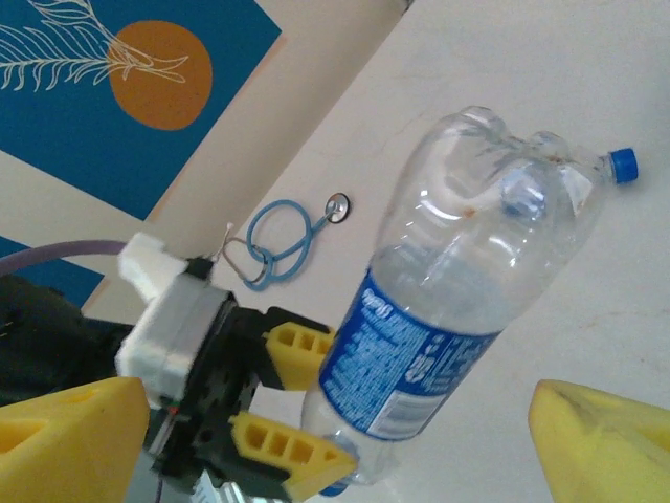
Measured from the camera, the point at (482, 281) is 14 centimeters away.
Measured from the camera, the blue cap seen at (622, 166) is 36 centimeters away.
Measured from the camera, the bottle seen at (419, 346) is 15 centimeters away.
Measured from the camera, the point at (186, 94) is 67 centimeters away.
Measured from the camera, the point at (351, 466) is 20 centimeters away.
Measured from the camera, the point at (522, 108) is 49 centimeters away.
